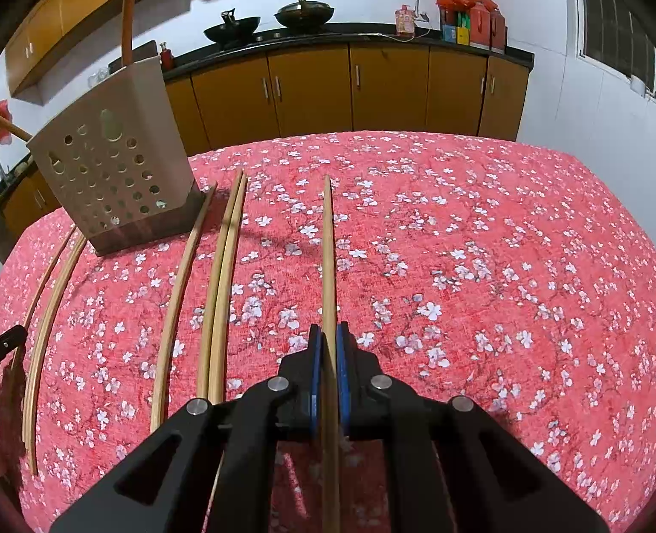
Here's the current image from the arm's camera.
From the camera's point of view, how much farther is the point at (x=463, y=68) than the point at (x=253, y=323)? Tell me briefly. Answer: by 82.8 centimetres
If you stretched a string from the point at (x=329, y=375) straight to the point at (x=226, y=253), how long would it be? Tell me briefly. Answer: Roughly 10.6 centimetres.
Let me know the depth of the point at (x=329, y=375). Answer in a sentence. Answer: It's 11.4 centimetres away.
Find the distance between the point at (x=226, y=253) and the camera. Answer in a sentence. Answer: The point at (x=226, y=253) sits about 16.8 centimetres away.
Depth estimate for the point at (x=238, y=138), please. Tell me briefly. Answer: Around 118.3 centimetres.
Would you say the point at (x=150, y=166) is behind the point at (x=230, y=425), depth-wise, from the camera's view? Answer: Yes.
If you measured straight from the point at (x=238, y=138) to the point at (x=463, y=68) with a ruler, what would you get? Tell me briefly. Answer: Looks like 126.5 centimetres.
